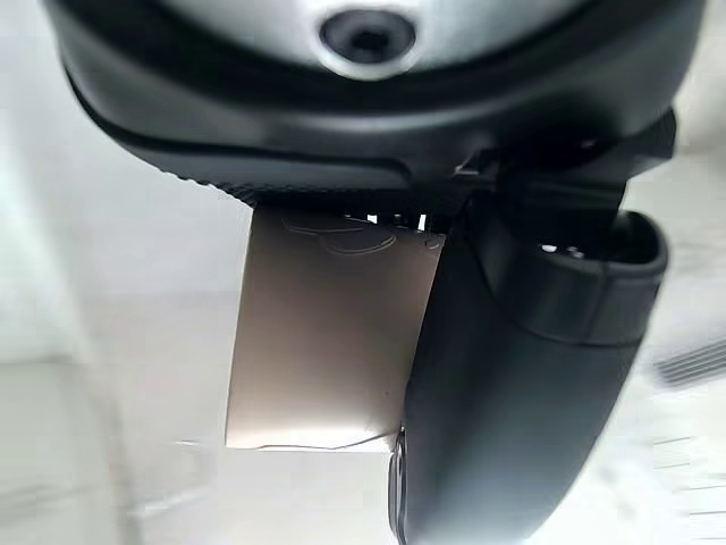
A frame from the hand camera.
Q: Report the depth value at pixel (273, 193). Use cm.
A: 8.4
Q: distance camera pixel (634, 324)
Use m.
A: 0.054
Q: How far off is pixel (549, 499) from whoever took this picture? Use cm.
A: 7.4
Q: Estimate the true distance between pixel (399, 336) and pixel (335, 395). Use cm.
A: 2.4
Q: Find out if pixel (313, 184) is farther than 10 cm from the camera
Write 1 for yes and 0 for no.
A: 0
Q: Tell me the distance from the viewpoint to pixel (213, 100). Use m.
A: 0.052
